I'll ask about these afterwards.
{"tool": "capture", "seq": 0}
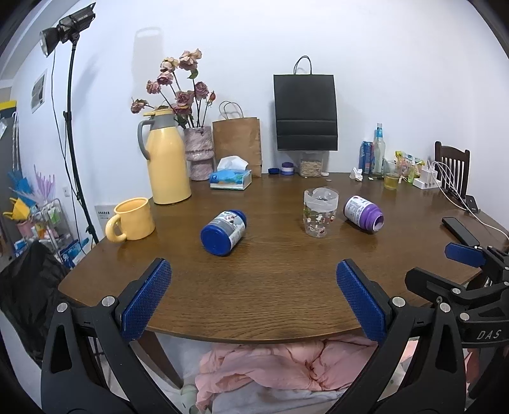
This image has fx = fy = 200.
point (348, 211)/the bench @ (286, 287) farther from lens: Point (348, 211)
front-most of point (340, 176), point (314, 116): Point (314, 116)
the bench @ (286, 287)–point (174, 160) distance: 0.506 m
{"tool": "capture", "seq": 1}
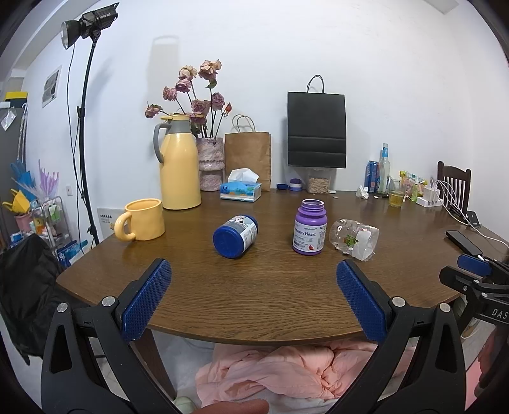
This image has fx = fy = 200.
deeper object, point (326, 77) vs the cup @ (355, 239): Point (326, 77)
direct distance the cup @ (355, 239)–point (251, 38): 1.009 m
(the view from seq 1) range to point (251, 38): 0.736 m
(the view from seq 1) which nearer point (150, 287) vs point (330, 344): Point (150, 287)
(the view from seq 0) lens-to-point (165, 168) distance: 0.572 m
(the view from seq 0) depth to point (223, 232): 0.337 m
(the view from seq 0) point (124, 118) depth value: 0.851 m
